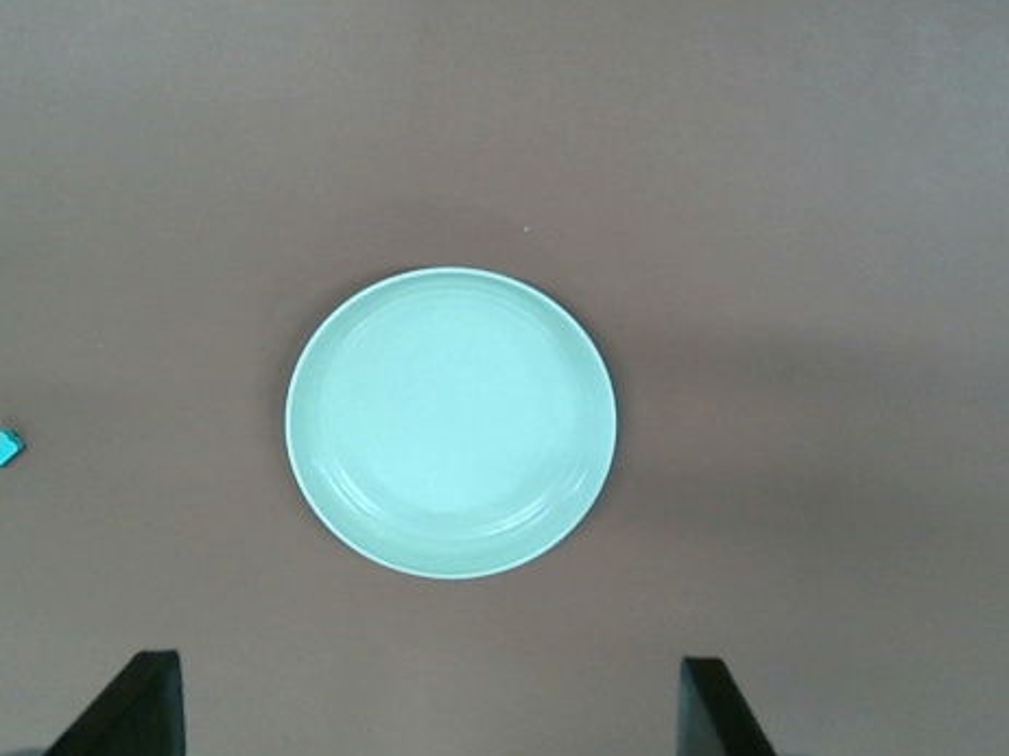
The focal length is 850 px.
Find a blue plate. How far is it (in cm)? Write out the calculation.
Location: (453, 398)
Opposite edges: (287, 423), (614, 423)
Apparent span = 614 - 287 = 327 px
Physical span: about 20.2 cm
Distance from the camera = focal length * physical span / apparent span = 850 * 20.2 / 327 = 52.5 cm
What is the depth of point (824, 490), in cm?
55.1
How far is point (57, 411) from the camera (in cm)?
52.9
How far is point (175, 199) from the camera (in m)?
0.49
